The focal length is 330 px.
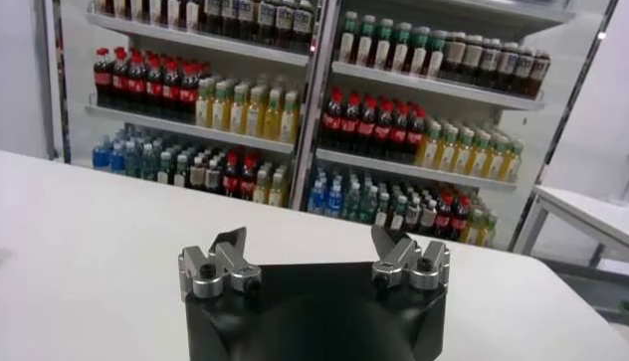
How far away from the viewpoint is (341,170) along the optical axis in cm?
163.5

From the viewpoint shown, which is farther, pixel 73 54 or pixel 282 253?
pixel 73 54

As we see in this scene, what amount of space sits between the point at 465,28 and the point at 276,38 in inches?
34.13

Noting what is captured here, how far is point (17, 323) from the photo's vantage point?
0.304 metres

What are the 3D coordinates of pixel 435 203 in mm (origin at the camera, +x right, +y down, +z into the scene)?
(536, 102, 1455)

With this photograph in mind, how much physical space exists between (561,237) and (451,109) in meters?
1.325

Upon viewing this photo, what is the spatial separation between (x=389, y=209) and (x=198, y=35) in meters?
1.063

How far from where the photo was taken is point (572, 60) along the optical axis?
1.231 meters

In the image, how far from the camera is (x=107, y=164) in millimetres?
1453

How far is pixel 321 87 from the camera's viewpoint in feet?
4.045

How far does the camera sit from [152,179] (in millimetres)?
1473

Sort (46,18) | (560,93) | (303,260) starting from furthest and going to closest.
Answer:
(46,18) > (560,93) > (303,260)

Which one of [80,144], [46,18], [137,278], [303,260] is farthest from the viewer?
[46,18]

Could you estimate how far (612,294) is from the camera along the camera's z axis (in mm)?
2156

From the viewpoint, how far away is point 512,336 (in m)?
0.408

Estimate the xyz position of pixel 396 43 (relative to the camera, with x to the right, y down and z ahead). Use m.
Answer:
(0.323, -0.540, 1.299)

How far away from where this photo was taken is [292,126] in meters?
1.376

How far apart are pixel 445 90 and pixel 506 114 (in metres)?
0.501

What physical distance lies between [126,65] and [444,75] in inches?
50.89

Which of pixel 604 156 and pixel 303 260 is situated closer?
pixel 303 260

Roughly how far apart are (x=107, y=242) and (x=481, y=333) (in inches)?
19.56

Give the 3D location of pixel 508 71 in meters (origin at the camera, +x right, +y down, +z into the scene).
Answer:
(0.769, -0.434, 1.300)

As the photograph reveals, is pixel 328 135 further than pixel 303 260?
Yes
